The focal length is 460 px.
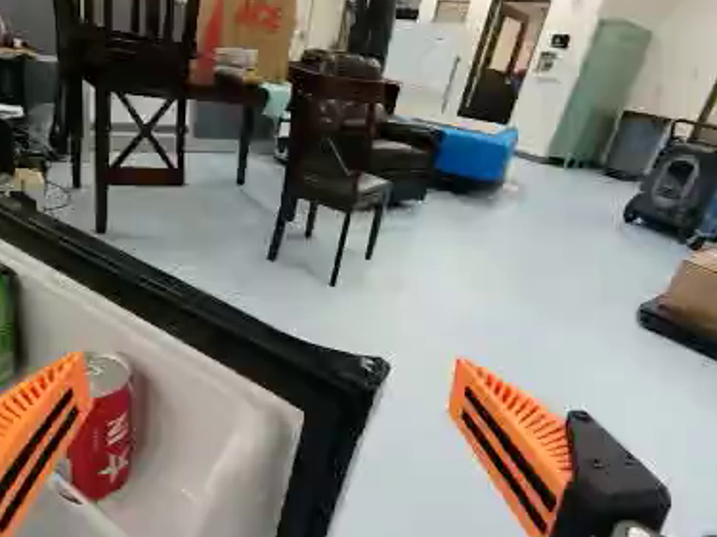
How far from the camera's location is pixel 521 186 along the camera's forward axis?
5362 millimetres

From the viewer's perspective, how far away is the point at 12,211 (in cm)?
34.2

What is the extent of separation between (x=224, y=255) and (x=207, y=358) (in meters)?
1.980

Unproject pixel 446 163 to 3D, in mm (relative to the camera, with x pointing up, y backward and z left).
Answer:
(931, -4230, -752)

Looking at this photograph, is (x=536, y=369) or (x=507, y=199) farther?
(x=507, y=199)

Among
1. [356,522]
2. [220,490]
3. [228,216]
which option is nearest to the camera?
[220,490]

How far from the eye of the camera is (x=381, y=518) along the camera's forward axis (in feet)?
3.673

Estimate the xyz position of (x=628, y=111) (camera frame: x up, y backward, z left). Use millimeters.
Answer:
(2172, -6994, -3657)

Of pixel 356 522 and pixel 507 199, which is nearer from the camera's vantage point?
pixel 356 522

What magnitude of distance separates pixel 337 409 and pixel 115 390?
0.521ft

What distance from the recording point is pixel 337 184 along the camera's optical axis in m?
2.082

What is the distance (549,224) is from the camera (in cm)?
408.4

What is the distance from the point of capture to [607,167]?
7340 millimetres

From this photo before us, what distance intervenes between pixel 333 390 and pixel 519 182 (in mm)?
5687

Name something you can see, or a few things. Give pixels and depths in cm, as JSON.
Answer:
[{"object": "red can", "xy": [108, 429], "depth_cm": 29.6}, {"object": "black-edged door", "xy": [253, 446], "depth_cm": 25.6}]

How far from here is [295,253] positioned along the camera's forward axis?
94.70 inches

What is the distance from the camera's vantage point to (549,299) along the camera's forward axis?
2.636m

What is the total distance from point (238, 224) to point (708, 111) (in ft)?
22.828
